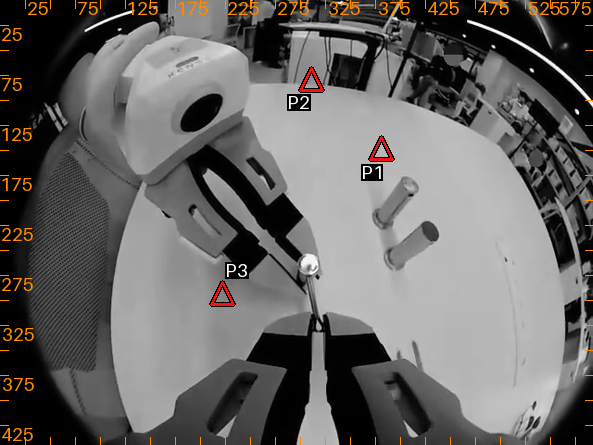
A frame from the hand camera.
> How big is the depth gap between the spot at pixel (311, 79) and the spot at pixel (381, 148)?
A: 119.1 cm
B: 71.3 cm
A
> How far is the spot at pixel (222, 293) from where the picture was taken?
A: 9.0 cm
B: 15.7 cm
B
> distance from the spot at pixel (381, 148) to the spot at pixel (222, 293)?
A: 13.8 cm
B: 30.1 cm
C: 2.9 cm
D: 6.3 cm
B
